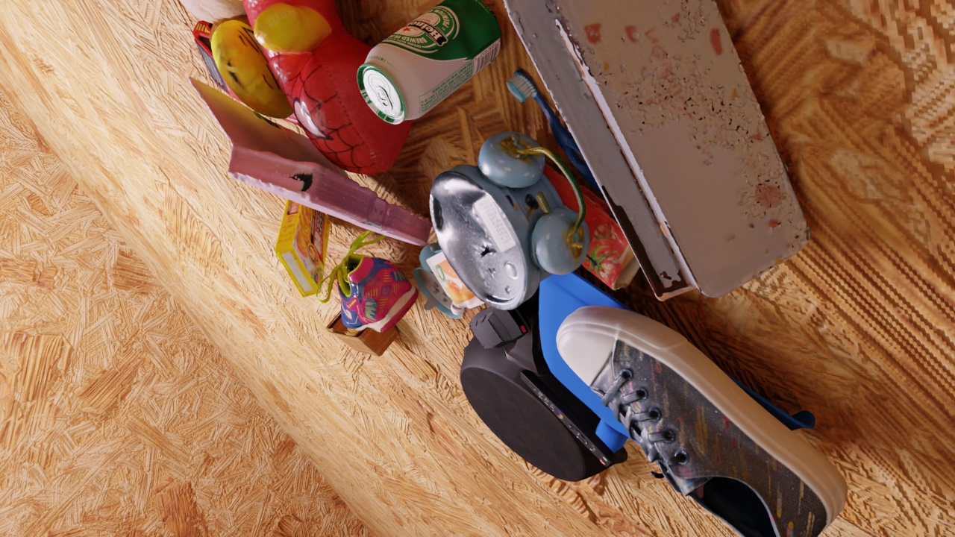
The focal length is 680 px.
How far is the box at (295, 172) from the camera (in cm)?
65.4
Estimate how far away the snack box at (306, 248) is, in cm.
85.4
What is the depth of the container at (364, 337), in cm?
104.7
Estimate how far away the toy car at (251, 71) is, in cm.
71.5
